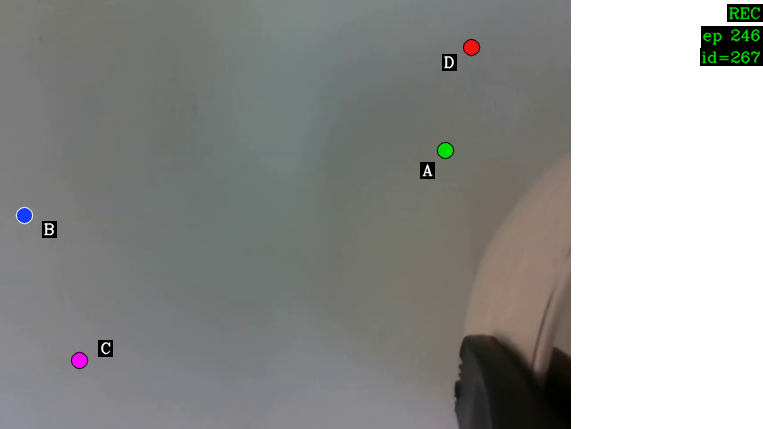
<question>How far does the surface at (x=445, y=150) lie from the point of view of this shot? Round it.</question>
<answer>Around 0.21 metres.</answer>
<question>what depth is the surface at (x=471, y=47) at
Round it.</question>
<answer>It's about 0.20 metres away.</answer>
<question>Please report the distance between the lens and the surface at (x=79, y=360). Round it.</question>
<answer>It's about 0.20 metres away.</answer>
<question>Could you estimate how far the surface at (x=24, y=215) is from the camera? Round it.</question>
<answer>Roughly 0.19 metres from the viewpoint.</answer>
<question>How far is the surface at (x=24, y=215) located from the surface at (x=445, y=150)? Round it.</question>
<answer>I'd say 0.15 metres.</answer>
